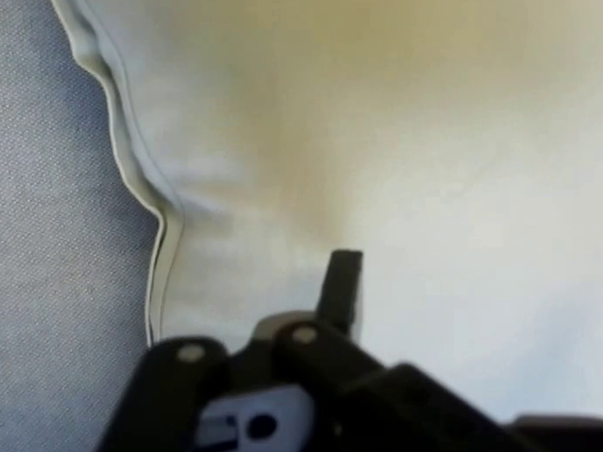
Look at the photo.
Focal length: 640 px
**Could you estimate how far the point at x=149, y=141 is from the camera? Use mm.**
213 mm from the camera.

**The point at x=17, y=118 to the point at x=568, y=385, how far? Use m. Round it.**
Roughly 0.24 m.

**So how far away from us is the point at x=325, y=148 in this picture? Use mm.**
Depth: 193 mm.

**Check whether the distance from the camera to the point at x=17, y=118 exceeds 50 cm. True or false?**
false

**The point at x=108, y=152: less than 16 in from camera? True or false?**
true

